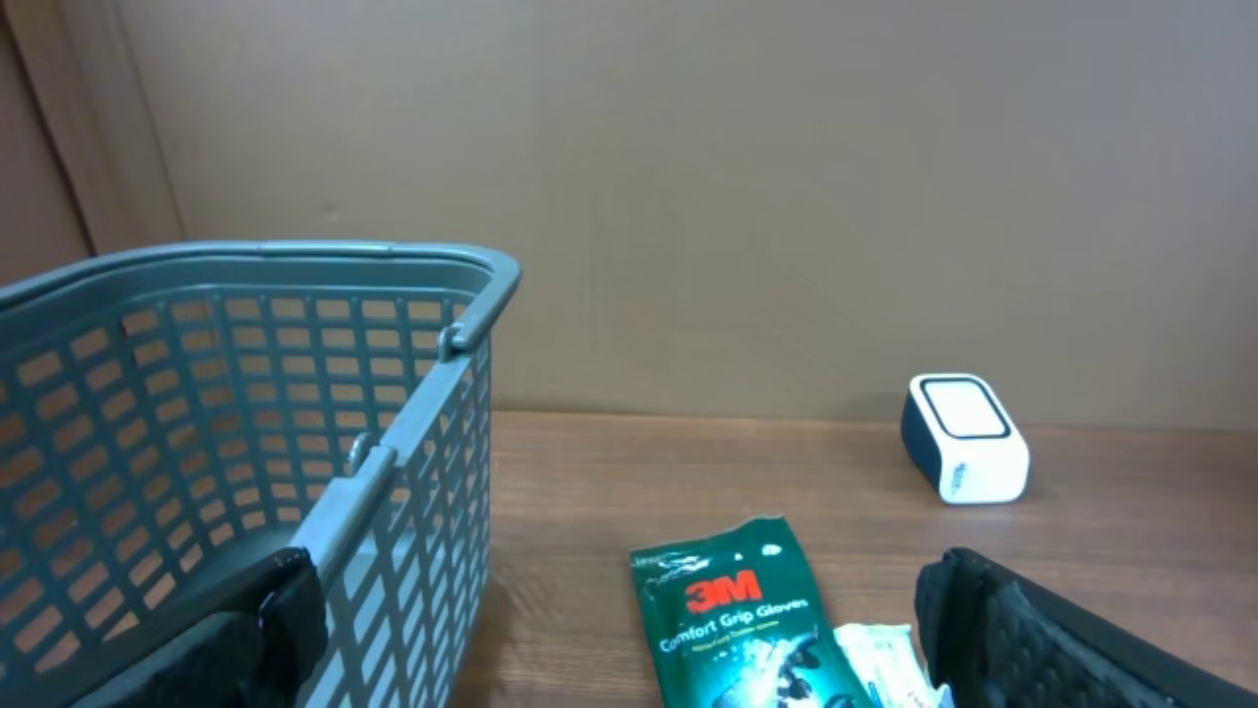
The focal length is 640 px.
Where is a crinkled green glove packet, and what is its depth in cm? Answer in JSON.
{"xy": [740, 638], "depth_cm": 44.6}
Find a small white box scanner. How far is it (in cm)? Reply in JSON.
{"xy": [958, 431], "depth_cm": 63.1}
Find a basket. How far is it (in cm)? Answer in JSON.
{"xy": [217, 364], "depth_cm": 50.6}
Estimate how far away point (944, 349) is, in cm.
73.1
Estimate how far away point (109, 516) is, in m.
0.451
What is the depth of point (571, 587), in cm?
53.7
